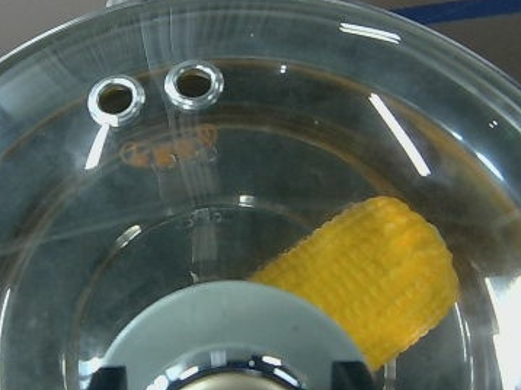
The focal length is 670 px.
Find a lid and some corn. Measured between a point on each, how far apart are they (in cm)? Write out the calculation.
Lid: pixel (141, 156), depth ≈ 23.4 cm
Corn: pixel (374, 268), depth ≈ 22.3 cm
Gap in the image plane ≈ 8.6 cm
Depth gap = 23.4 − 22.3 = 1.1 cm
Total distance = √(gap in the image plane² + depth gap²) = √(8.6² + 1.1²) = 8.7 cm
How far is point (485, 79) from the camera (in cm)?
19.9
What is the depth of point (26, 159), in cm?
22.4
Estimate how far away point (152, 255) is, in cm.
24.7
